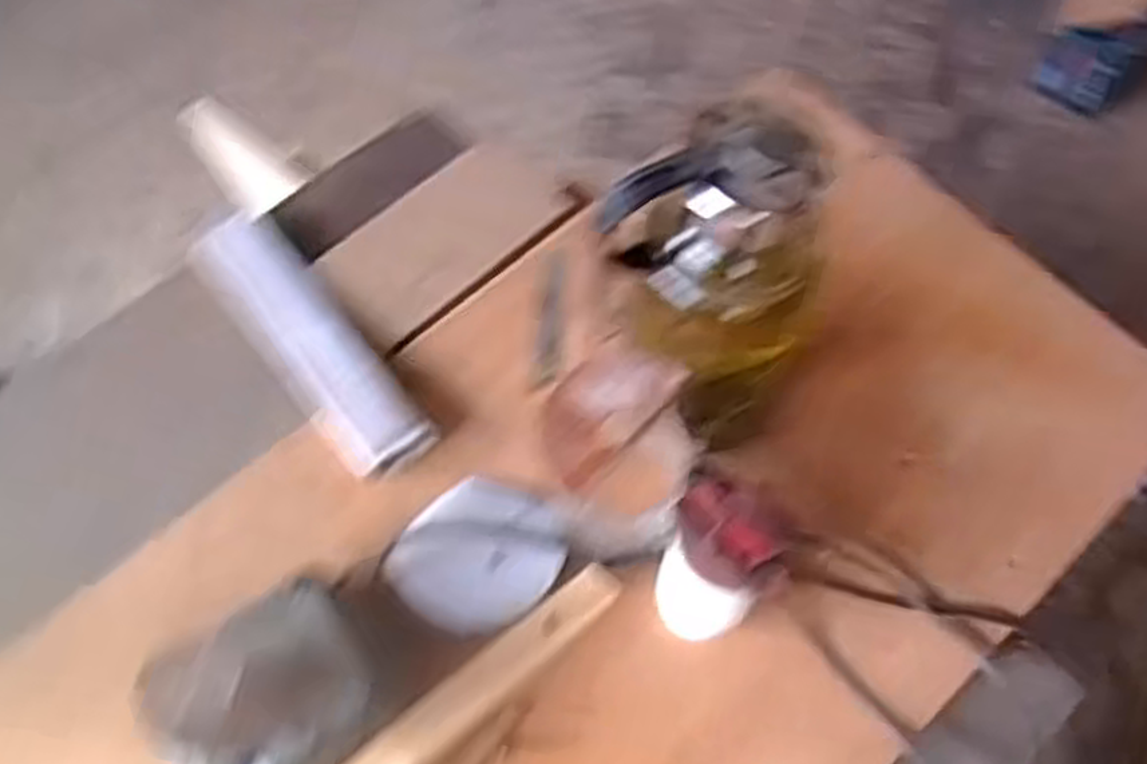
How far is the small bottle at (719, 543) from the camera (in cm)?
54.1
